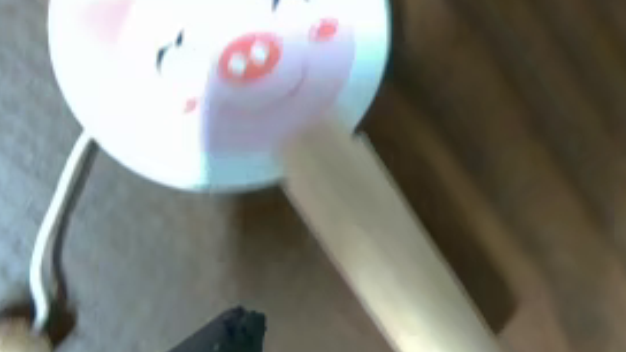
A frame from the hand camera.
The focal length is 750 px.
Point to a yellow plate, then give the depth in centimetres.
I'd need a view that shows the yellow plate, and this one doesn't.
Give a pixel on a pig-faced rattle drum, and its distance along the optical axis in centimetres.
(222, 19), 12 centimeters
